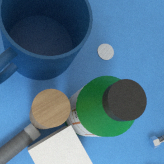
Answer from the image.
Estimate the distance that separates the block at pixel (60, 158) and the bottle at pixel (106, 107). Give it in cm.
8.9 centimeters.
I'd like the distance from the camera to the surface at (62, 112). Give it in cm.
20.7 centimeters.
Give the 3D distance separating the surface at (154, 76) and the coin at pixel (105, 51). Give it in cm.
7.5 centimeters.
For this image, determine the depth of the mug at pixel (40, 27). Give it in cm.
29.9 centimeters.
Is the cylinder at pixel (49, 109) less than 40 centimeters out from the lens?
Yes.
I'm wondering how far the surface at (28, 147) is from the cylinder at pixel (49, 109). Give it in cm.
8.9 centimeters.
